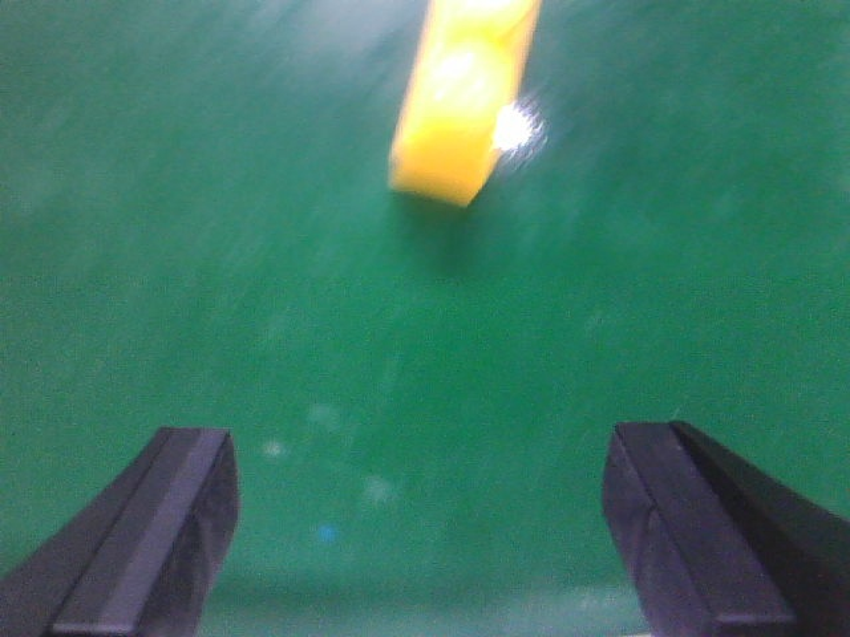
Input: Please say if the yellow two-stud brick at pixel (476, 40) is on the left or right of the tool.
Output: Right
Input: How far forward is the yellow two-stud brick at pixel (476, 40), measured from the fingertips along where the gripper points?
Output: Approximately 0.120 m
